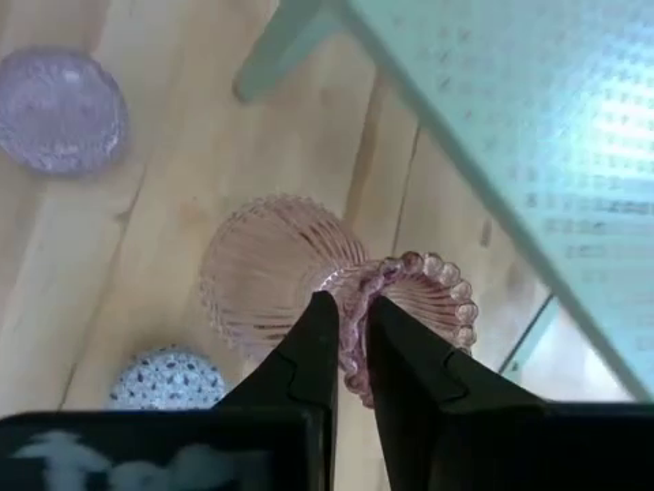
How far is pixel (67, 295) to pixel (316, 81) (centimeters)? 20.8 centimeters
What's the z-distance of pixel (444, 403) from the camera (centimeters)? 6.0 centimeters
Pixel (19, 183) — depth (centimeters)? 23.4 centimeters
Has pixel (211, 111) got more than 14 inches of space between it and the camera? no
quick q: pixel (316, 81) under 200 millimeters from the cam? no
